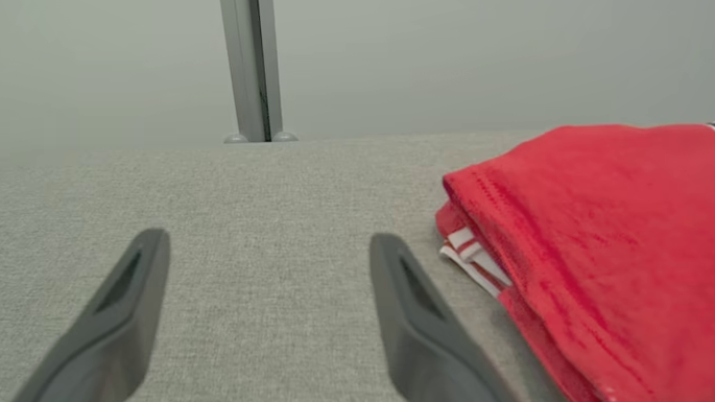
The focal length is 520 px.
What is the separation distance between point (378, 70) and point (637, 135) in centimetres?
45.0

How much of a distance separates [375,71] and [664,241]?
0.52 m

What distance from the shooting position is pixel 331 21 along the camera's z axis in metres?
0.65

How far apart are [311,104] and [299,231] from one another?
437mm

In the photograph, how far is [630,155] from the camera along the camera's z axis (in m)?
0.25

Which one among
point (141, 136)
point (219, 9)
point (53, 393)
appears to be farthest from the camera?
point (141, 136)

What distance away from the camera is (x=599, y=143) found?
254 millimetres

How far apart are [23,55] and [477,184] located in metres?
0.66

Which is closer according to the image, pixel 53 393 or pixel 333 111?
pixel 53 393

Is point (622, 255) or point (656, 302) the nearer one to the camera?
point (656, 302)

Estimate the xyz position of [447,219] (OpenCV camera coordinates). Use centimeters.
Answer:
(4.4, 0.9, 26.9)

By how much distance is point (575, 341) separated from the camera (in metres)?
0.18

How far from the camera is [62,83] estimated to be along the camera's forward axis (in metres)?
0.66

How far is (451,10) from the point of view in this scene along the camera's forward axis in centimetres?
64.7

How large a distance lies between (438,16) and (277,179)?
15.42 inches

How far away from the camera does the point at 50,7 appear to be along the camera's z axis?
609mm

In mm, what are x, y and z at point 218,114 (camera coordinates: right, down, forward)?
(-194, -123, 701)

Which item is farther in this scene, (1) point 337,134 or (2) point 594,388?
(1) point 337,134

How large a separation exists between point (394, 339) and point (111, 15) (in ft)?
2.21

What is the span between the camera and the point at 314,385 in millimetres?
199

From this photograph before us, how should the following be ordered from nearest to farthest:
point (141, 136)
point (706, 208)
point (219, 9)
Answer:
1. point (706, 208)
2. point (219, 9)
3. point (141, 136)

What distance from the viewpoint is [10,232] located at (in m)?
0.29

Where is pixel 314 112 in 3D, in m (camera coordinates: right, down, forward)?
(-0.060, -0.123, 0.708)
